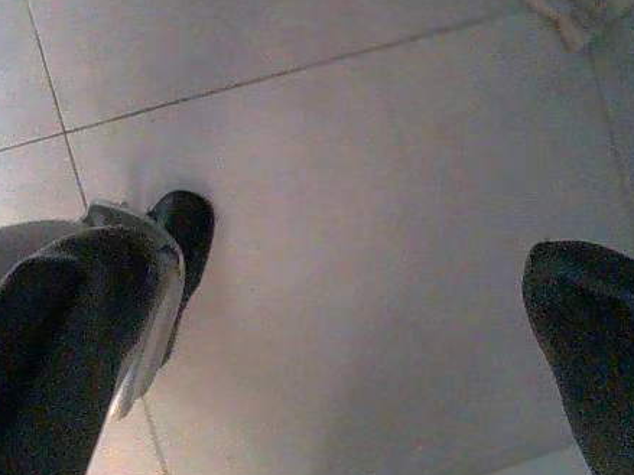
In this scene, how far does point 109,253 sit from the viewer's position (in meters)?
0.085

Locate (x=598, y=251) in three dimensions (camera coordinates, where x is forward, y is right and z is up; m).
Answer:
(0.088, 0.041, -0.002)

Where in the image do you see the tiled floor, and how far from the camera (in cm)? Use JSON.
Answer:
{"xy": [298, 129], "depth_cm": 61.1}

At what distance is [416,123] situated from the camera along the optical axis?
0.629 metres

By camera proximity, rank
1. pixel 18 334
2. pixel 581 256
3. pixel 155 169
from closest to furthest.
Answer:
pixel 18 334 < pixel 581 256 < pixel 155 169

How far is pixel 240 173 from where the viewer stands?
60.8 centimetres

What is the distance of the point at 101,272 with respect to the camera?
0.264ft

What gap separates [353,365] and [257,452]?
0.139 m

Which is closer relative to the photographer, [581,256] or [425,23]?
[581,256]

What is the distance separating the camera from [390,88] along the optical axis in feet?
2.038

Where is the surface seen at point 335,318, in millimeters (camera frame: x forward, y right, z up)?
(637, 20, -87)

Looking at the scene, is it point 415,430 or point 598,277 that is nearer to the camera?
point 598,277

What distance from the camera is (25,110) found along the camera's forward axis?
57.1 centimetres

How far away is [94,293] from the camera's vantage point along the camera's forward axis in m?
0.078

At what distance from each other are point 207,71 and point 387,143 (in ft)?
0.673

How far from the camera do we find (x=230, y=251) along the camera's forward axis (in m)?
0.616

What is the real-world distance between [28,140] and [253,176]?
0.764 ft

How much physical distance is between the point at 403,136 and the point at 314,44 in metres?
0.137
